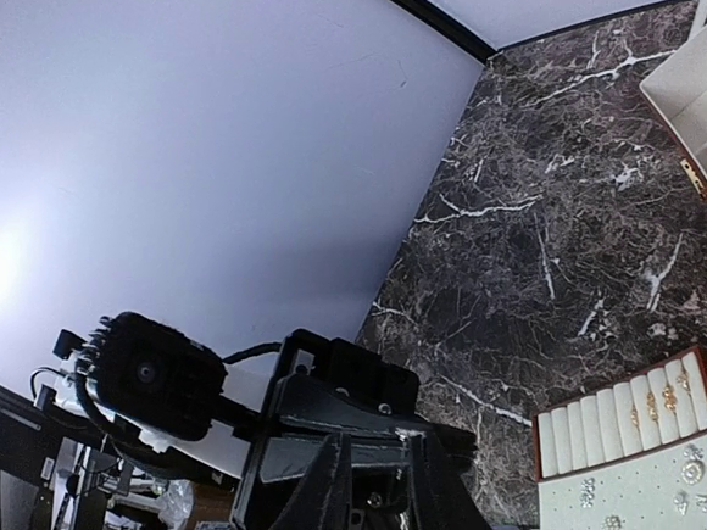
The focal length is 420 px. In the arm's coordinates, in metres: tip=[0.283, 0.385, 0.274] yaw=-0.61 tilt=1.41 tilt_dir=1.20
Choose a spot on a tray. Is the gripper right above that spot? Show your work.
Tray: pixel (584, 431)
Spot straight below the gripper: (687, 478)
Gap right in the image ≈ -0.067 m
Gap up in the image ≈ 0.066 m
Image right, in the arm's axes = (cos(yaw), sin(yaw)) = (cos(-0.61), sin(-0.61)) = (0.820, -0.573)
Image up, in the arm's axes = (-sin(yaw), cos(yaw)) = (0.573, 0.820)
Move = gap right · image right + gap up · image up = -0.067 · (0.820, -0.573) + 0.066 · (0.573, 0.820) = (-0.017, 0.093) m
New position = tip + move = (0.283, 0.385) + (-0.017, 0.093) = (0.266, 0.478) m
Distance to move = √((-0.017)² + 0.093²) = 0.095 m
Lined up (within 0.02 m)? 0.095 ≥ 0.02, so no
